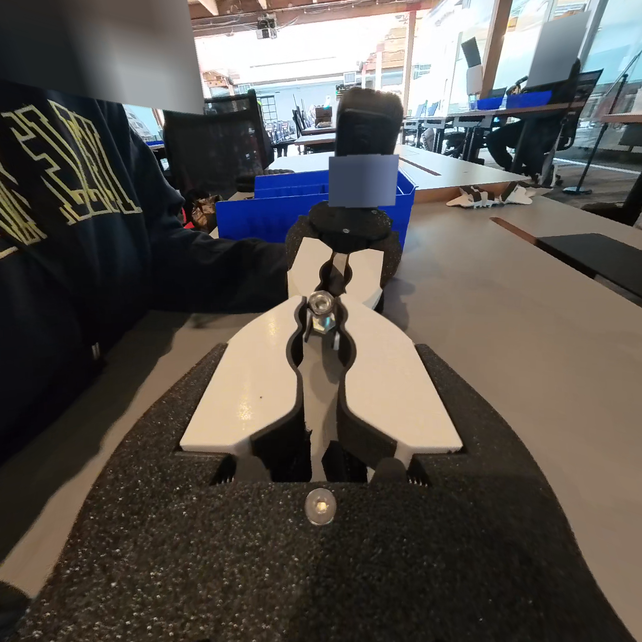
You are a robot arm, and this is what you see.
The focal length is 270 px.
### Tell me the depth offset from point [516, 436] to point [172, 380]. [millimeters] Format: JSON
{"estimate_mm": 188}

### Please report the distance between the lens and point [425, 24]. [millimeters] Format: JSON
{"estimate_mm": 4947}

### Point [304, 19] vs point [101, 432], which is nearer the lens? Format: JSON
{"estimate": "point [101, 432]"}

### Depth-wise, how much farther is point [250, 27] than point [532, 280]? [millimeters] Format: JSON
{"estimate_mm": 4603}

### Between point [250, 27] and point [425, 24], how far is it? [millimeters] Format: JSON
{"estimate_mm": 3217}

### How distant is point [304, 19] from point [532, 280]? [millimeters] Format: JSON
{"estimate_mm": 7150}

